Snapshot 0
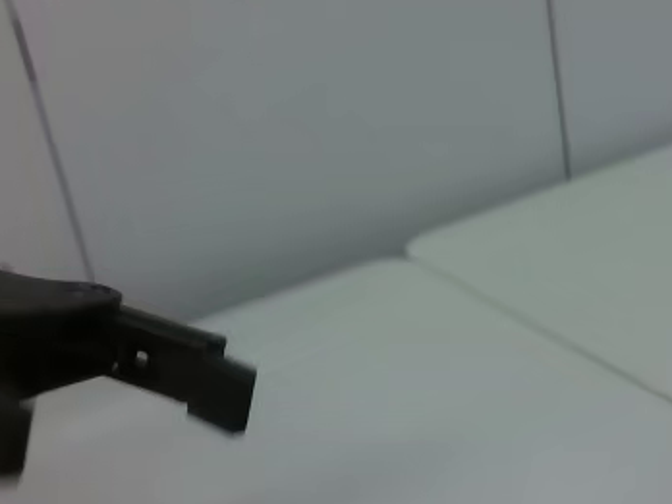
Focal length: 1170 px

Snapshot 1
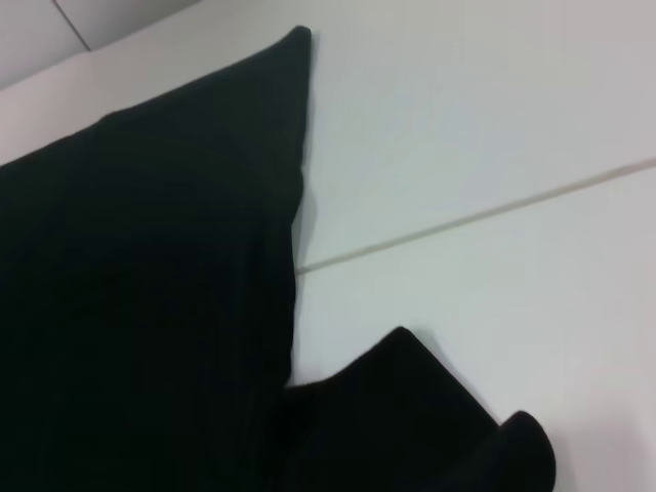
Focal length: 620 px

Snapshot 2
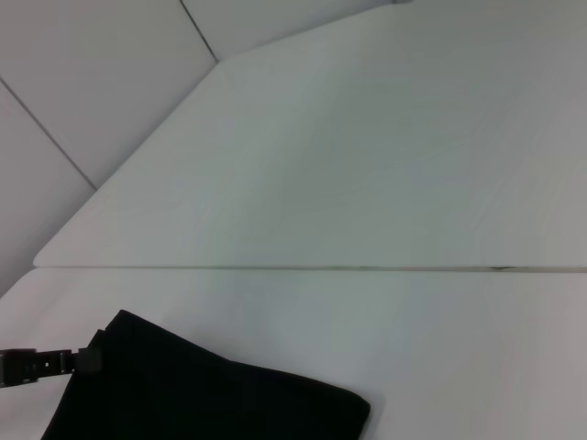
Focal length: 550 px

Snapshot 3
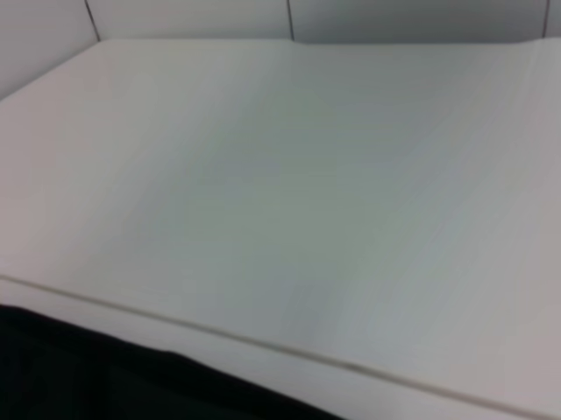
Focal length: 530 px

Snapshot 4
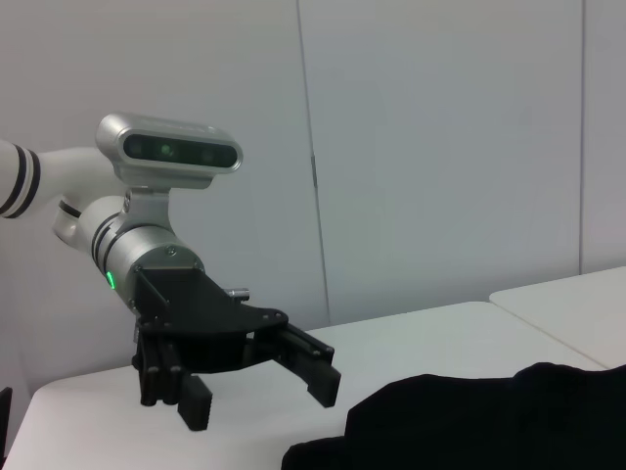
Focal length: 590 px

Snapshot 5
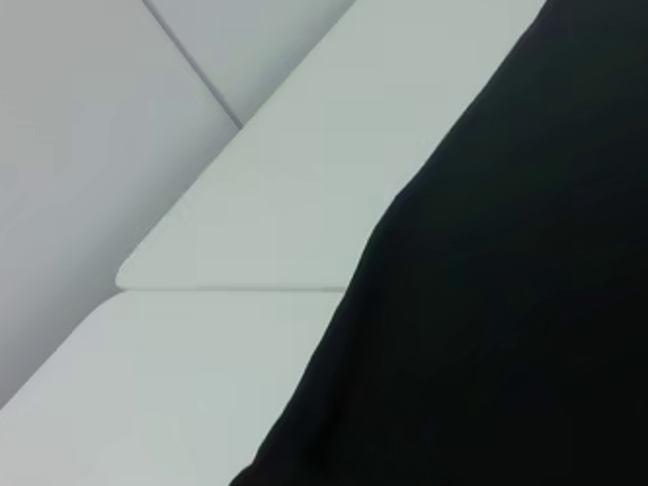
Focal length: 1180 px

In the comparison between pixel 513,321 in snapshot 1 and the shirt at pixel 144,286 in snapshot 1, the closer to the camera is pixel 513,321 in snapshot 1.
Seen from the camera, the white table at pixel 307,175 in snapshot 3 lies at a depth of 56.6 cm.
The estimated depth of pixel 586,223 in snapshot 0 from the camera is 86.1 cm.
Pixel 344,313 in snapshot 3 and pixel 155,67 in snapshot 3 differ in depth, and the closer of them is pixel 344,313 in snapshot 3.
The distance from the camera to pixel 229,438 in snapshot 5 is 56.3 cm.
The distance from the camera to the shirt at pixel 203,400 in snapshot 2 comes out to 43.5 cm.
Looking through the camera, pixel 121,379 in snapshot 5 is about 68.2 cm away.
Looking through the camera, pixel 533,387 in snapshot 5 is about 46.0 cm away.
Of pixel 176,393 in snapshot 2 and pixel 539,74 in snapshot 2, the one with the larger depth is pixel 539,74 in snapshot 2.
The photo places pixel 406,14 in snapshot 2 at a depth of 88.0 cm.
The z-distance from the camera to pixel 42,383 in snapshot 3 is 38.8 cm.
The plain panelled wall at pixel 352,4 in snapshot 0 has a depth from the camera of 86.2 cm.
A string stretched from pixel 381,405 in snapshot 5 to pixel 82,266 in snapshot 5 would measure 39.9 cm.
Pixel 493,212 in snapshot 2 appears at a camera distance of 45.0 cm.
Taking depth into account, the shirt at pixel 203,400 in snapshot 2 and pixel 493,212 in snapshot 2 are 27.4 cm apart.
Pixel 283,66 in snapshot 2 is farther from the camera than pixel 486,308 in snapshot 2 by 58.9 cm.
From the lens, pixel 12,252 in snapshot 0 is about 82.1 cm away.
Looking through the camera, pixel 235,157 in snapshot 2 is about 77.7 cm away.
